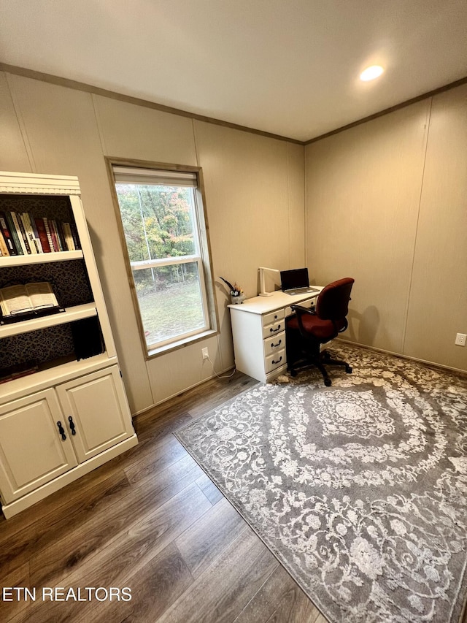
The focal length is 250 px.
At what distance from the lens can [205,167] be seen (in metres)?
2.25

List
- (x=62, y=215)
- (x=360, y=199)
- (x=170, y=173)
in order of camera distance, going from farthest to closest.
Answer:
1. (x=360, y=199)
2. (x=170, y=173)
3. (x=62, y=215)

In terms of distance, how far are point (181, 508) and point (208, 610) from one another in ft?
1.47

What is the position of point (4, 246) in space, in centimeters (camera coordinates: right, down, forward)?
(-124, -35, 133)

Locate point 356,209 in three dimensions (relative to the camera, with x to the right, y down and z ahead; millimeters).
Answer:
(1384, -1142, 2766)

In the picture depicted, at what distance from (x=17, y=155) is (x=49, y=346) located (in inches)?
46.8

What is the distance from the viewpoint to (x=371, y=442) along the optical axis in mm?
1686

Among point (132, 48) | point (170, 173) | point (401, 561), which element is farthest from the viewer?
point (170, 173)

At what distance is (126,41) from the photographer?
4.28 feet

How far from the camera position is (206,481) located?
1525 millimetres

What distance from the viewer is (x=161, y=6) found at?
1.13 meters

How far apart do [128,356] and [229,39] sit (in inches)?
85.3

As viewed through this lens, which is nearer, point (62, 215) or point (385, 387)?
point (62, 215)

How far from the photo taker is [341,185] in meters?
2.82

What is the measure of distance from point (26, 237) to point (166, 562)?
1833 mm

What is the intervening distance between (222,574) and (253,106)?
3075 millimetres

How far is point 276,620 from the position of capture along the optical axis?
0.95 meters

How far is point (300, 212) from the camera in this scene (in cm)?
320

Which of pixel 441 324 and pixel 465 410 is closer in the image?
pixel 465 410

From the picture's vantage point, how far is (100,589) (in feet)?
3.54

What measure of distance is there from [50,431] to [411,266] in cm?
328

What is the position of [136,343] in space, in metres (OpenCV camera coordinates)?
(-0.82, 0.27, 2.06)

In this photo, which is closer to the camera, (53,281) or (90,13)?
(90,13)
